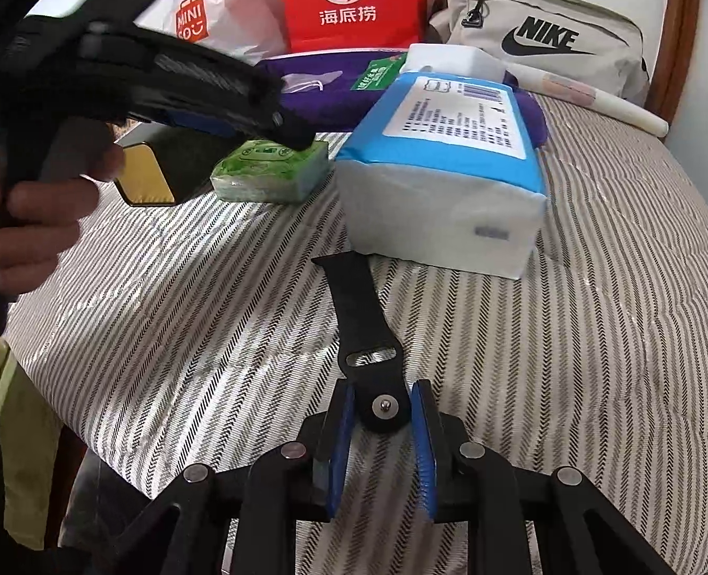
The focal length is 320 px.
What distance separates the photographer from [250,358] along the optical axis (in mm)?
140

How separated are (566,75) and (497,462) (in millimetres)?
510

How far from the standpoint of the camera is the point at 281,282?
0.165 m

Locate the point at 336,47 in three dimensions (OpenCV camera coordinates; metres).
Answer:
(-0.041, -0.414, 0.441)

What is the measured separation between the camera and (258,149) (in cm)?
20.9

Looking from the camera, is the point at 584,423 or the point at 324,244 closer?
the point at 584,423

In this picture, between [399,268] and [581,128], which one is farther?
[581,128]

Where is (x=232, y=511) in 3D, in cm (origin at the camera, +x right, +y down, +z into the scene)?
(-3.3, 5.7, 6.4)

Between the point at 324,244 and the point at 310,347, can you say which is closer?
the point at 310,347

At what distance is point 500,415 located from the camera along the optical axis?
0.112 metres

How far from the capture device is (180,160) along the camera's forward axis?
0.215 meters

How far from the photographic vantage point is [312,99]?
0.250 metres

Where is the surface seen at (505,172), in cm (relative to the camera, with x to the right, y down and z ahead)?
(5.8, -4.7, 11.1)

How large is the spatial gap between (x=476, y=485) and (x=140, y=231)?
272 millimetres

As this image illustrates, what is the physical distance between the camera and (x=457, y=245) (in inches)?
5.57

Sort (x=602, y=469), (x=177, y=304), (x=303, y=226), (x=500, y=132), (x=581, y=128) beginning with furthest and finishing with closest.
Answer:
1. (x=581, y=128)
2. (x=303, y=226)
3. (x=177, y=304)
4. (x=500, y=132)
5. (x=602, y=469)

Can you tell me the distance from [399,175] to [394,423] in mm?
97

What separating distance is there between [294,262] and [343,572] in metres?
0.148

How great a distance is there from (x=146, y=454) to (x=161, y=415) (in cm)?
2.1

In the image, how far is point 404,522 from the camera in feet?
0.304

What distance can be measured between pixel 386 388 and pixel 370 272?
0.201 feet

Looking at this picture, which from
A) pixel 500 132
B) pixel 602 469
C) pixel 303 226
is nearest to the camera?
pixel 602 469

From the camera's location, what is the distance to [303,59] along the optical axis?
39.2 centimetres
